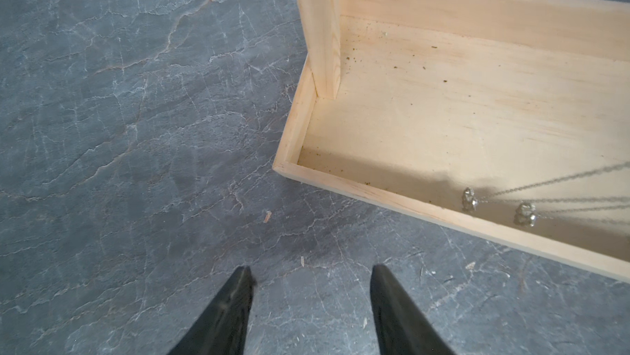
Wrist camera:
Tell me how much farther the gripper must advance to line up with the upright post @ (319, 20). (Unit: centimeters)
6.7 centimetres.

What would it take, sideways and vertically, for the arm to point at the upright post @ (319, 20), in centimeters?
Right 0.7 centimetres, up 9.0 centimetres.

